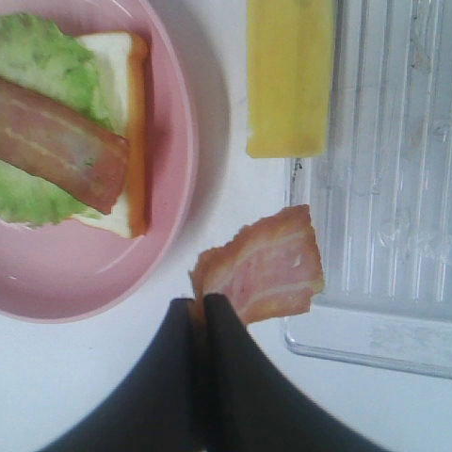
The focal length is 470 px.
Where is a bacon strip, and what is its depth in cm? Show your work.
Position in the image: (16, 124)
Endpoints: (17, 166), (50, 99)
Apparent size = √((50 − 17)² + (166 − 99)²) = 75 px
Actual size ≈ 4.4 cm
Depth = focal length × actual size / apparent size = 470 × 4.4 / 75 = 27.6 cm
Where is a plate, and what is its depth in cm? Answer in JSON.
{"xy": [64, 272], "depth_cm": 29.5}
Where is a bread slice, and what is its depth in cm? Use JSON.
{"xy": [121, 52], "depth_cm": 24.3}
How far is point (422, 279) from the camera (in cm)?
24.0
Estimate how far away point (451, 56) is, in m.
0.221
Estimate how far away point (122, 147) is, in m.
0.234
